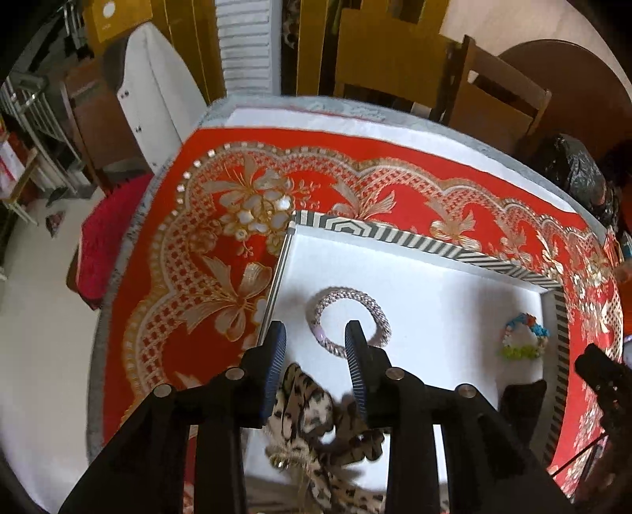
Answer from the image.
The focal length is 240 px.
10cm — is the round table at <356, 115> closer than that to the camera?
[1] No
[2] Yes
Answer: 1
